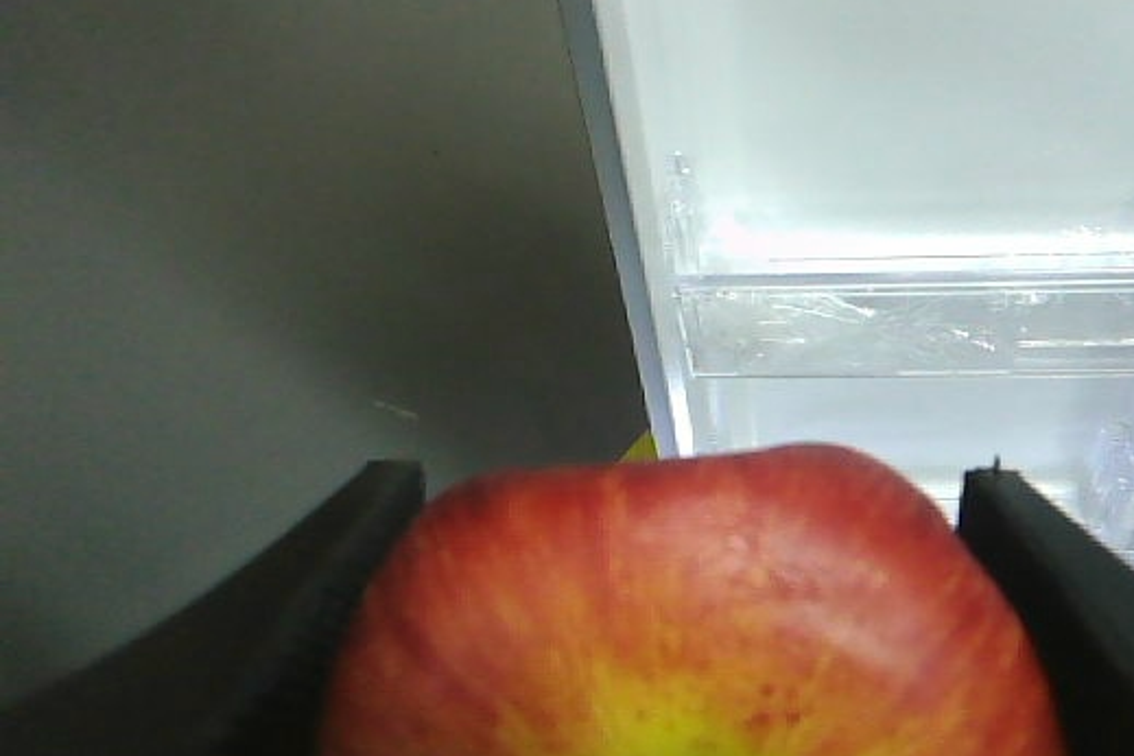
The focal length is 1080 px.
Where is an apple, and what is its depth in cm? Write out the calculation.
Location: (759, 641)
Edge pixels: (346, 639), (1028, 639)
Apparent size = 1028 - 346 = 682 px
Actual size ≈ 5.8 cm
Distance from the camera = focal length · actual size / apparent size = 1080 · 5.8 / 682 = 9.2 cm
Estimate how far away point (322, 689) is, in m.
0.087
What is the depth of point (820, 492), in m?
0.095
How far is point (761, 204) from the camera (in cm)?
55.0
